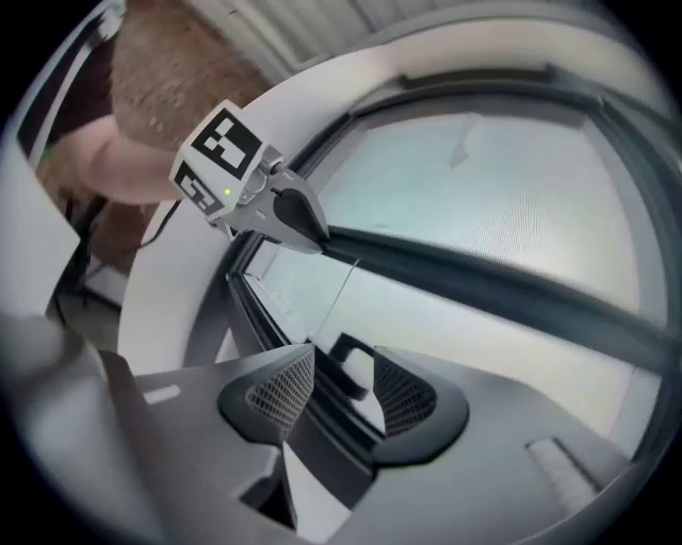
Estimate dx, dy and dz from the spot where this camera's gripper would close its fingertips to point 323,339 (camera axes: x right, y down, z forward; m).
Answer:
(-0.025, 0.064, 0.139)

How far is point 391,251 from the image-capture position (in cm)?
16.0

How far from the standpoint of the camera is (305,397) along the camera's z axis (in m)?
0.09

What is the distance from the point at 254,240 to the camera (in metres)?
0.43

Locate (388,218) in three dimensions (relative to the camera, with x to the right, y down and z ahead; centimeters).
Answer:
(8.4, -8.9, 28.7)

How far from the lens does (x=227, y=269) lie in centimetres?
42.4

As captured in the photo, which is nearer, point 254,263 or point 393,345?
point 393,345

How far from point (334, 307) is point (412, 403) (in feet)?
0.68

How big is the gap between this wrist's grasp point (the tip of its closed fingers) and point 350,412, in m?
0.11

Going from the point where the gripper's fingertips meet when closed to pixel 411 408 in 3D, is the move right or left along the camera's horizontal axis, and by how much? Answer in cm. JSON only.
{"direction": "right", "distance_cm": 4.3}

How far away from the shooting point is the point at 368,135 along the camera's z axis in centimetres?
53.2

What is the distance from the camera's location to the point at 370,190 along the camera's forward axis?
1.172 feet

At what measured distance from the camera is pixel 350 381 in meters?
0.17

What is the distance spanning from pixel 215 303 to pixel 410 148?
0.72 meters

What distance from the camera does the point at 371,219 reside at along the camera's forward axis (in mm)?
310

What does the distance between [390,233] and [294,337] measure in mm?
239

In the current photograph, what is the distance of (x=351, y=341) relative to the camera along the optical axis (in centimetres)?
21.9

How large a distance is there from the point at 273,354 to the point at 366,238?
0.463ft

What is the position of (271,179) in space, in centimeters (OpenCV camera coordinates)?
(-8.4, -10.1, 16.5)

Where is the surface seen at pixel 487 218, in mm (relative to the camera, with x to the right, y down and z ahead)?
(211, -70, 184)

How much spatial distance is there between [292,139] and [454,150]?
50.4 centimetres

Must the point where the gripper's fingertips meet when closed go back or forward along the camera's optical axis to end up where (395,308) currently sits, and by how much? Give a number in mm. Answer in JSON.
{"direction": "forward", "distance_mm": 102}

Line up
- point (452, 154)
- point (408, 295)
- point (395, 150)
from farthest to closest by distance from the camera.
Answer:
point (395, 150) → point (452, 154) → point (408, 295)

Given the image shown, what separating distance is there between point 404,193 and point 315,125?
49.9 centimetres

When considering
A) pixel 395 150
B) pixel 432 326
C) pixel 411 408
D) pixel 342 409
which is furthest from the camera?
pixel 395 150

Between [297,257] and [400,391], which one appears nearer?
[400,391]

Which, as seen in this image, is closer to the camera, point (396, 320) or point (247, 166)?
point (247, 166)
